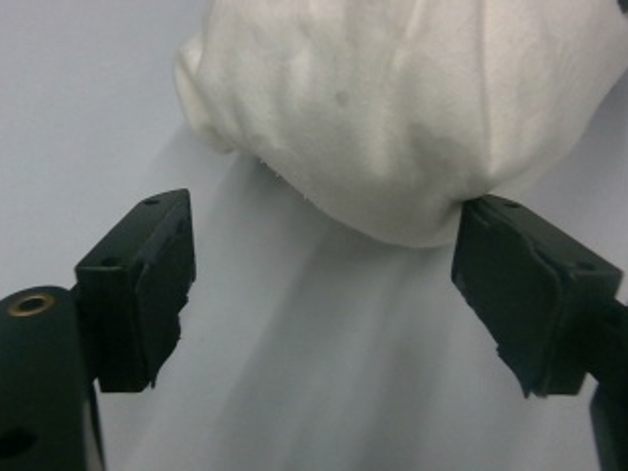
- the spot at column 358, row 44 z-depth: 8cm.
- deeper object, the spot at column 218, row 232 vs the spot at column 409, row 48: The spot at column 218, row 232.
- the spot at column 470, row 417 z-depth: 11cm.
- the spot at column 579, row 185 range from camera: 14cm.
